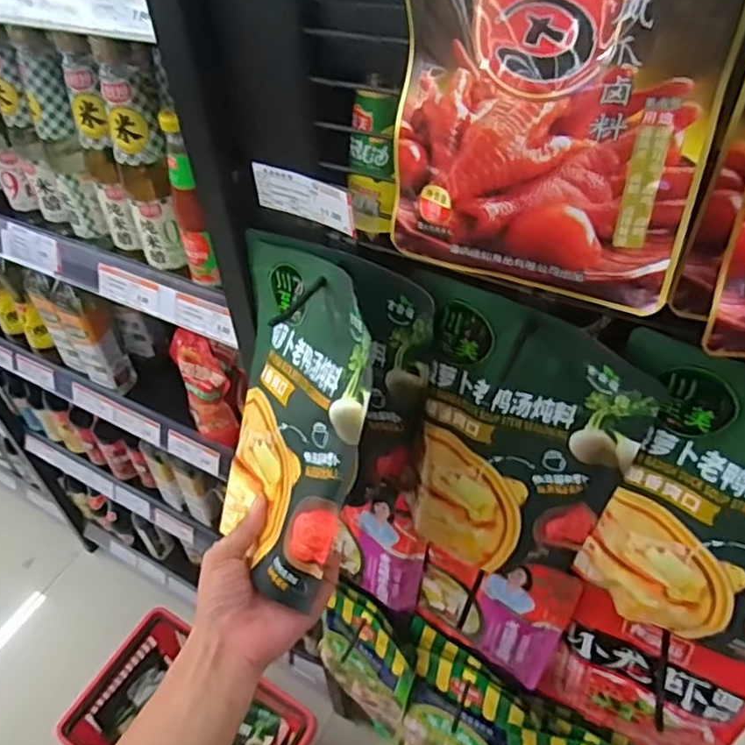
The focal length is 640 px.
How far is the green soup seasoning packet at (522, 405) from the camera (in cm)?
49.3
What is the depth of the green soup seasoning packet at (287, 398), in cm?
50.5
